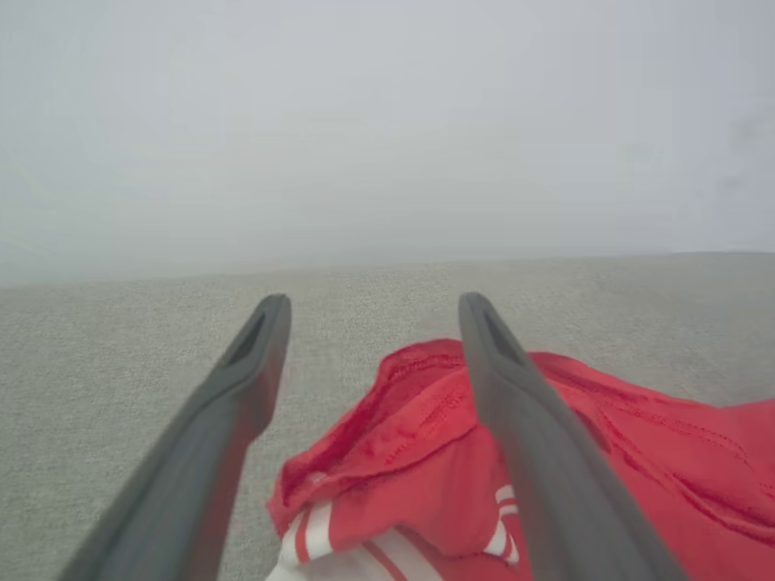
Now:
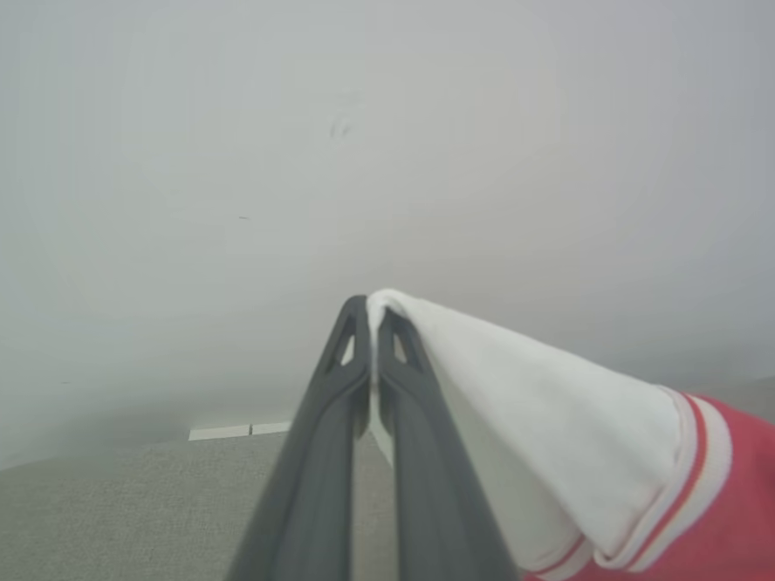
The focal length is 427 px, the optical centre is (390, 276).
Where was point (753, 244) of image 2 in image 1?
[621, 109]
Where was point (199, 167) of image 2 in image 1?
[43, 0]
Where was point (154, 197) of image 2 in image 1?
out of view
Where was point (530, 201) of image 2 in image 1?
[402, 51]
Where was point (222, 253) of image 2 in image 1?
[79, 108]
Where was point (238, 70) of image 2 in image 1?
out of view
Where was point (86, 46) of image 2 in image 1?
out of view
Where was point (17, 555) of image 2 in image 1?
out of view
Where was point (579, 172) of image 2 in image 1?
[447, 19]
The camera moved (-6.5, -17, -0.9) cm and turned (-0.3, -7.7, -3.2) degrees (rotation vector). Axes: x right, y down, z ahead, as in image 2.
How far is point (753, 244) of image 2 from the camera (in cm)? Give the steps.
In image 1: (621, 109)
Lens distortion: too large to triangulate
Estimated depth ≈ 53.0 cm
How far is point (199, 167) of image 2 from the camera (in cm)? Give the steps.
In image 1: (43, 0)
Lens distortion: too large to triangulate
Estimated depth ≈ 43.1 cm
